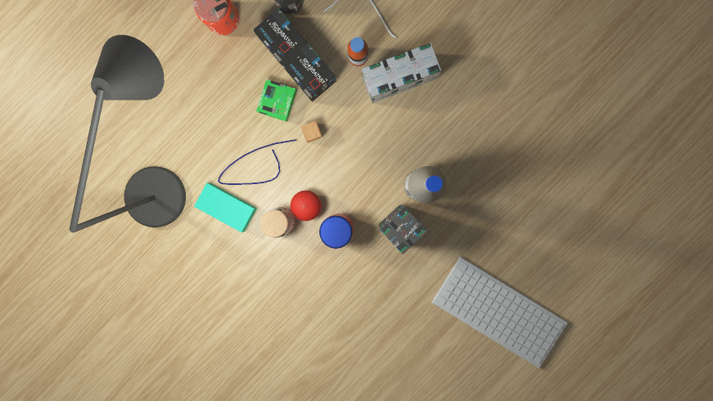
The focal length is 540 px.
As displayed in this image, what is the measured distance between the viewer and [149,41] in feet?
4.267

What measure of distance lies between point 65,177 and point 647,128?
4.621ft

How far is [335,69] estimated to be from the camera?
1291mm

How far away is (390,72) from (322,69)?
15.9cm

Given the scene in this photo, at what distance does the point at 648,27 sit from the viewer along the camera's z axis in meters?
1.270

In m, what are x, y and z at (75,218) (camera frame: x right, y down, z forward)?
(-0.505, 0.032, 0.967)

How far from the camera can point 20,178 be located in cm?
131.5

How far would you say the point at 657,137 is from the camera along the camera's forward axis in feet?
4.181

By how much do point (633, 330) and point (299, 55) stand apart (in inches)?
40.34

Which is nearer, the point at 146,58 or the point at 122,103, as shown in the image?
the point at 146,58

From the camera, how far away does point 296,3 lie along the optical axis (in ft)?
4.063

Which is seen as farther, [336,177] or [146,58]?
[336,177]

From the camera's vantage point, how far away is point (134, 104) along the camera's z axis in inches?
51.36

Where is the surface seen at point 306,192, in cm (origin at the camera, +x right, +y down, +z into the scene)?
(-11.6, -1.8, 124.6)

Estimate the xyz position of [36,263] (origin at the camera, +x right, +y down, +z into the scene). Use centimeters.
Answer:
(-78.4, 15.3, 131.9)

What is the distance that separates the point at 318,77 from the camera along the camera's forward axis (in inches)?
48.22

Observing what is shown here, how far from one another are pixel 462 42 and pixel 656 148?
20.76 inches

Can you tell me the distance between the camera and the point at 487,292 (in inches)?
50.19

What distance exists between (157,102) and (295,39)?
1.228 ft

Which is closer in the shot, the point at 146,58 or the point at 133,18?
the point at 146,58

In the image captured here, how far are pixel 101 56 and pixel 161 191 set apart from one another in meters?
0.434
